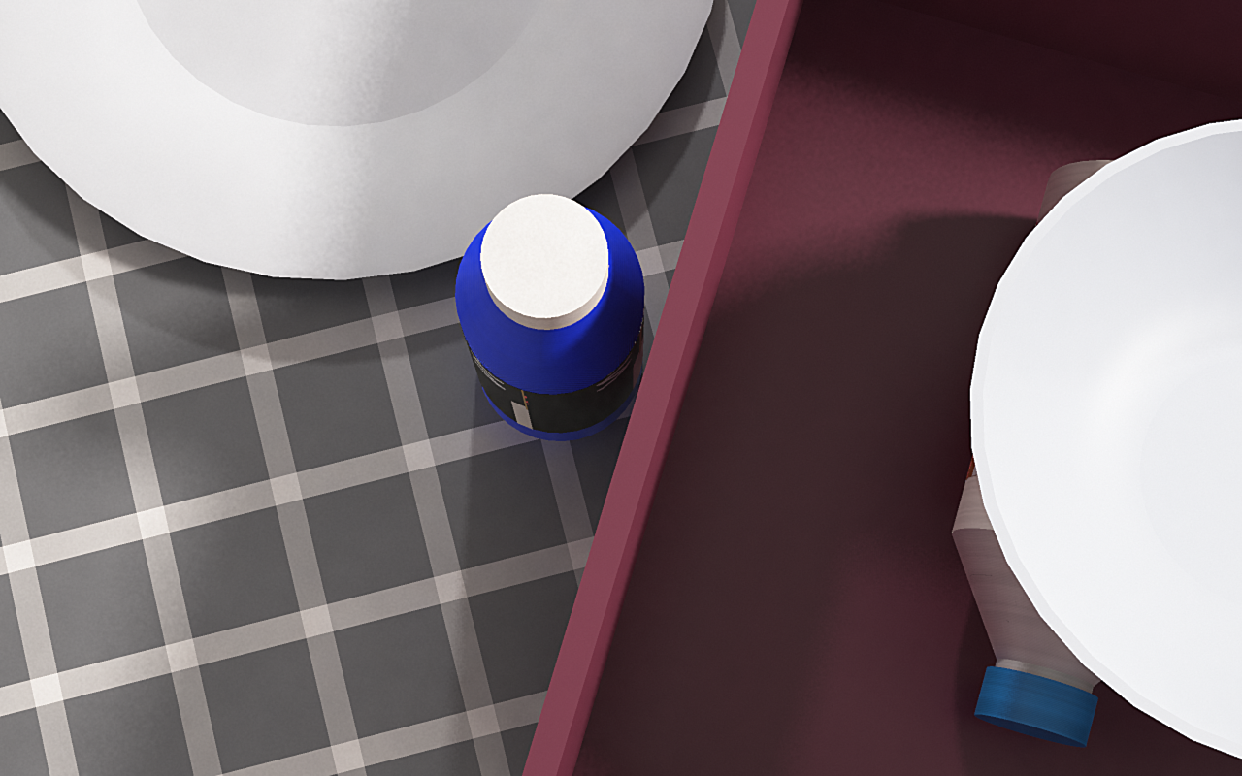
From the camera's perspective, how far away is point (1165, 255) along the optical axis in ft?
1.908

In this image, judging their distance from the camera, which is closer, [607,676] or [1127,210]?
[1127,210]

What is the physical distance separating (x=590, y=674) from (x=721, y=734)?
99 millimetres

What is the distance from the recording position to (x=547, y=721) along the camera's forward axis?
0.521 meters

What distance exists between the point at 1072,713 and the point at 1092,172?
0.469 feet

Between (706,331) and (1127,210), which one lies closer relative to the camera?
(1127,210)

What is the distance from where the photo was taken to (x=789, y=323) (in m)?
0.658

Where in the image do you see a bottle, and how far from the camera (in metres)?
(553, 317), 0.536 metres

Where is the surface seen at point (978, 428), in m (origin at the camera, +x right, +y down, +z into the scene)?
(0.084, 0.009, 0.537)

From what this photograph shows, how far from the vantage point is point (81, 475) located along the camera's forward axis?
0.654 metres

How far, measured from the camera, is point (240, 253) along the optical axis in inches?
25.58

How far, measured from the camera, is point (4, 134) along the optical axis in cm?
67.3

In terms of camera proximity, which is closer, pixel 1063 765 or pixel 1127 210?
pixel 1127 210

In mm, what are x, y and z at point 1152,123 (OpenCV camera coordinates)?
(155, -77, 669)

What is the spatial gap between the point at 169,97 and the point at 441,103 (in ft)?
0.259

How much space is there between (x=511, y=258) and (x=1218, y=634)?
0.640 feet

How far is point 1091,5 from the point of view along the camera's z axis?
63.4 centimetres

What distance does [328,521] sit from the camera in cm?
65.1
